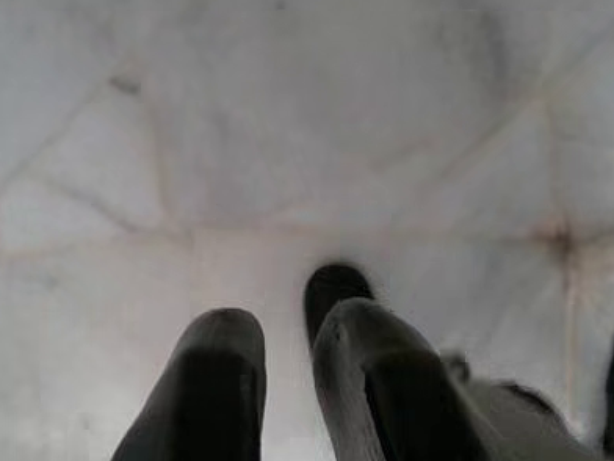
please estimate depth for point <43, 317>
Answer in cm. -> About 66.9 cm
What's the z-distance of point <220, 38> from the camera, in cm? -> About 67.1 cm
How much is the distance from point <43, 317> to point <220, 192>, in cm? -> About 23.8 cm
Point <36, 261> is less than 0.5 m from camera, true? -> No
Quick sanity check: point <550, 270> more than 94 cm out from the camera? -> No
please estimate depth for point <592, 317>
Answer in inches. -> About 25.3 in
